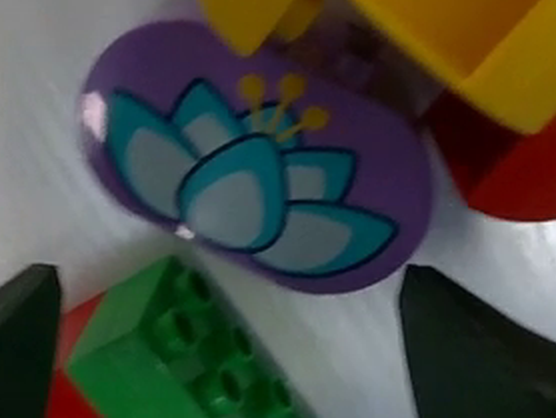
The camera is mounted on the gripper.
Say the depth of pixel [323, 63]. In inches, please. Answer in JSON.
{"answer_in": 5.2}
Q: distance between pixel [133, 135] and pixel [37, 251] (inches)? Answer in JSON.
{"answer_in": 2.4}
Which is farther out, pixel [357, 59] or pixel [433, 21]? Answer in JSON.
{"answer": "pixel [357, 59]"}
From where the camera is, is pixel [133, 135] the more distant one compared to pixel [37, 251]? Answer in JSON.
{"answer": false}
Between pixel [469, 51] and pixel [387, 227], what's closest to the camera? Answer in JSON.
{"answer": "pixel [469, 51]"}
